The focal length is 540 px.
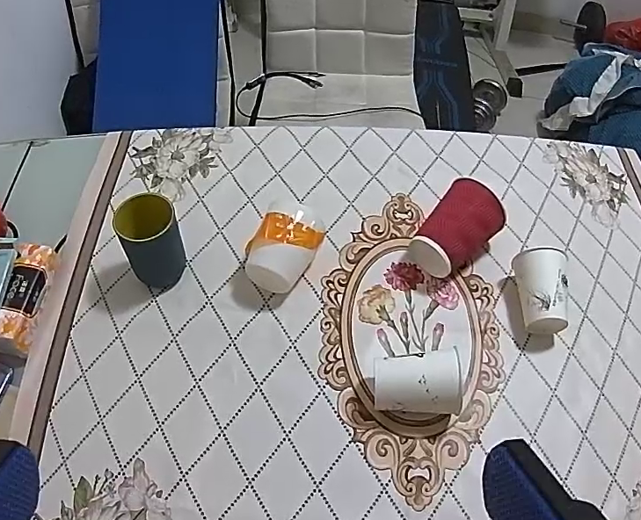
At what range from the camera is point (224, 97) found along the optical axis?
1.30m

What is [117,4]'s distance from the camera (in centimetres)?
110.7

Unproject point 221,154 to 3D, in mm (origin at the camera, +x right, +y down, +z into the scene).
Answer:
(-142, -155, 766)

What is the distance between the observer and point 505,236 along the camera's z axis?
2.285ft

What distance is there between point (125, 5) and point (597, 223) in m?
1.08

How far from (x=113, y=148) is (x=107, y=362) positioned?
14.29 inches

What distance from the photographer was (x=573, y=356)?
23.45 inches

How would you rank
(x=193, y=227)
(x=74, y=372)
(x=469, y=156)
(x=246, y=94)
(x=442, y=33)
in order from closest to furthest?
(x=74, y=372) < (x=193, y=227) < (x=469, y=156) < (x=246, y=94) < (x=442, y=33)

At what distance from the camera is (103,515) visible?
0.47 metres

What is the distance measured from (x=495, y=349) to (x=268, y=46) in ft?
3.38

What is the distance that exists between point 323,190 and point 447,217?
7.26 inches

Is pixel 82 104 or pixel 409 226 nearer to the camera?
pixel 409 226

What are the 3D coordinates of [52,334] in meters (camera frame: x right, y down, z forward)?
(-0.316, 0.087, 0.581)

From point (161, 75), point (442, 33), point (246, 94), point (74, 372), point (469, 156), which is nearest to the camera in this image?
point (74, 372)

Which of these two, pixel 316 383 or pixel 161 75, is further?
pixel 161 75

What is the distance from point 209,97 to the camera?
117.3cm

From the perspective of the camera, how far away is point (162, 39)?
1.13 m

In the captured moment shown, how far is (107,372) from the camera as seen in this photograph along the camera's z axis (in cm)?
56.0

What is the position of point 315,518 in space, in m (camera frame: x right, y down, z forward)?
(0.000, 0.249, 0.481)

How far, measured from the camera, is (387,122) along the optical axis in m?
1.29

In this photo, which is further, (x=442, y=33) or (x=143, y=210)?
(x=442, y=33)

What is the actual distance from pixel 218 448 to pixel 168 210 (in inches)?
10.29

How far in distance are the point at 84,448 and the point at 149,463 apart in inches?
2.97
